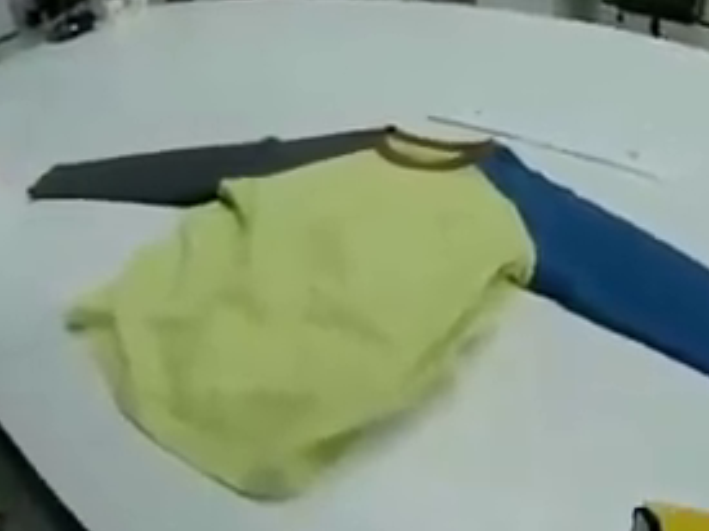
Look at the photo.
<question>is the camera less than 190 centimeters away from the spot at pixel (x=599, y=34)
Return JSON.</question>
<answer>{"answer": true}</answer>
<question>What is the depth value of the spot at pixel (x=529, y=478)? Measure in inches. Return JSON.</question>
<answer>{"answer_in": 11.3}</answer>
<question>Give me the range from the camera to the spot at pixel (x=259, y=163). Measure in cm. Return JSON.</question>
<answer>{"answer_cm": 60.8}</answer>
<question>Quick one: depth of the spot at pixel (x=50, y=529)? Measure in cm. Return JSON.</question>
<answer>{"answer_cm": 28.4}</answer>
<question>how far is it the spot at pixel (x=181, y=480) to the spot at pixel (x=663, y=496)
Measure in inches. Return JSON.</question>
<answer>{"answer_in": 11.5}</answer>
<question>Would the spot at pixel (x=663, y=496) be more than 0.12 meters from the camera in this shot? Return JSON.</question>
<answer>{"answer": true}</answer>
